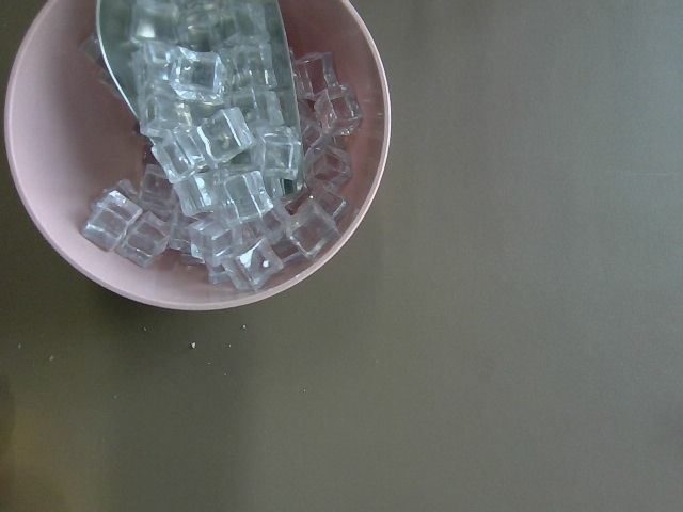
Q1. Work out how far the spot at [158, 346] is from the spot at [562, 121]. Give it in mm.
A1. 330 mm

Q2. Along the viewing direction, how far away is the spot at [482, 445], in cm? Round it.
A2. 35 cm

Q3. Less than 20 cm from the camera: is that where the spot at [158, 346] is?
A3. nope

